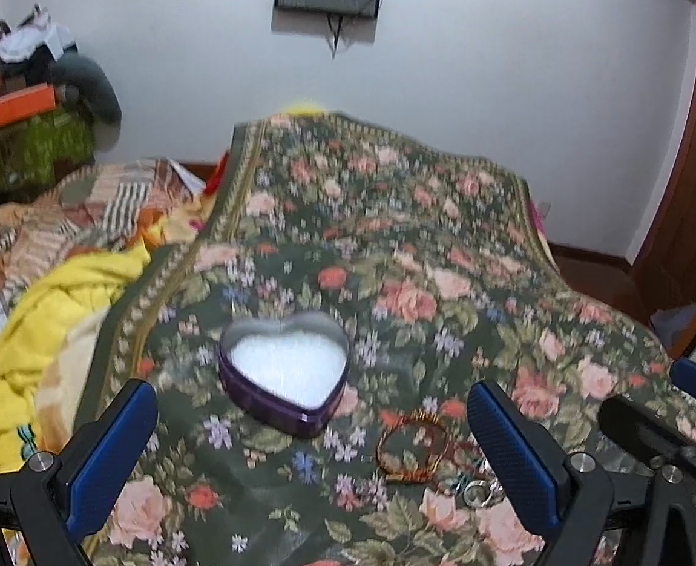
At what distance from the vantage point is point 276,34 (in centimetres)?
122.1

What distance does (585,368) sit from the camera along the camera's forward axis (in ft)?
1.029

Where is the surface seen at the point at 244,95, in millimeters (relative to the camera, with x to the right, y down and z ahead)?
(-415, -779, 1366)

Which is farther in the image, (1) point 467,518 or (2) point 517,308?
(2) point 517,308

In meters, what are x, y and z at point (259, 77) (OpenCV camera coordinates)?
(-0.346, -0.842, 1.325)

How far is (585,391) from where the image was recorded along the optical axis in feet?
0.964

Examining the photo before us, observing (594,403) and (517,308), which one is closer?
(594,403)

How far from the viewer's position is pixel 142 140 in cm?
141.6

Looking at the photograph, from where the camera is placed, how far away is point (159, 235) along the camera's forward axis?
567mm

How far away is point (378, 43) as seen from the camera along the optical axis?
127.0 centimetres

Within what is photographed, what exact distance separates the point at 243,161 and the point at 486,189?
0.561 m

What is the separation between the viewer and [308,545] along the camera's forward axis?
173 millimetres

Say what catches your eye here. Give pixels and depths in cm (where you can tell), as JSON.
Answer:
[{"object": "floral bedspread", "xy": [371, 226]}, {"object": "heart-shaped tin", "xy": [284, 371], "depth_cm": 25.6}, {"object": "beaded bracelet", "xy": [412, 447]}]

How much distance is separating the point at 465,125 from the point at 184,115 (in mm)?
1236

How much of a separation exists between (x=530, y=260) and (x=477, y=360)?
52.6cm

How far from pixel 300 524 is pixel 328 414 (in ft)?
0.267

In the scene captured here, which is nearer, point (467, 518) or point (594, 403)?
point (467, 518)

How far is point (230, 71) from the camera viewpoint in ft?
4.246
